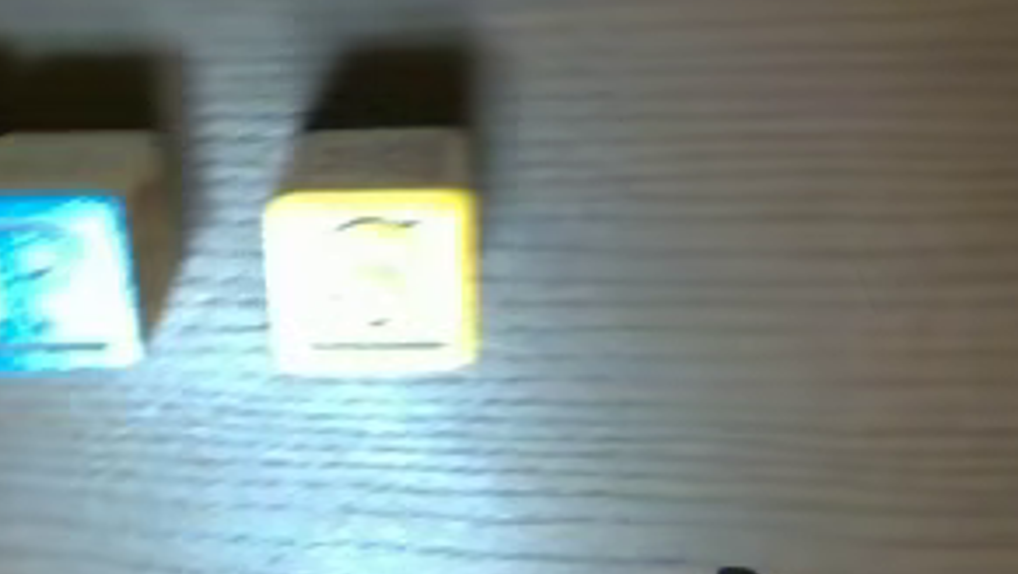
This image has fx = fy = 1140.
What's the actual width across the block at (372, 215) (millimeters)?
Roughly 32 mm.

